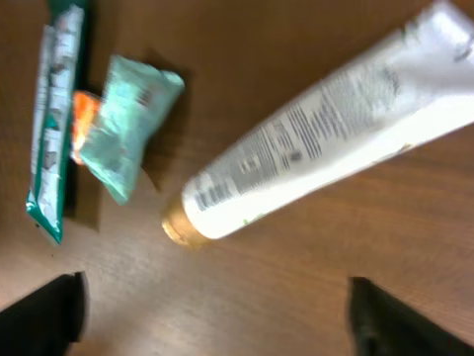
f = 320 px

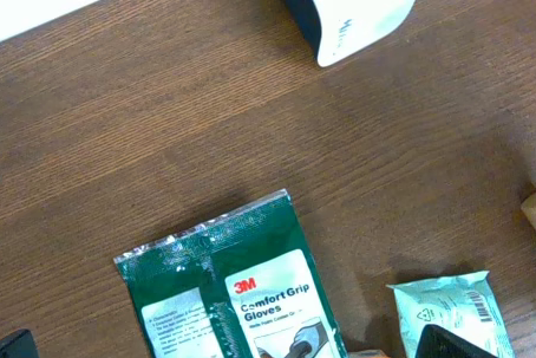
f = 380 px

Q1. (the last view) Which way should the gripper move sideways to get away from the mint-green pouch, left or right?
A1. left

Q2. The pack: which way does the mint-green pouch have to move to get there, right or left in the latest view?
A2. left

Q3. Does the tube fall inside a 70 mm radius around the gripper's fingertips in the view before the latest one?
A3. No

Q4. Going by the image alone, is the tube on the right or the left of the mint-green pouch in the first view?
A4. right

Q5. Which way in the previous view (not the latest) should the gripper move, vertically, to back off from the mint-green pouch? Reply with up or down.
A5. down

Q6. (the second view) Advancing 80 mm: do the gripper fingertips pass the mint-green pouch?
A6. No

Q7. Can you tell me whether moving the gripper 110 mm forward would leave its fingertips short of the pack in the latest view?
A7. Yes

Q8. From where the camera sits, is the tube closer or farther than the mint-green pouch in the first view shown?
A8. closer

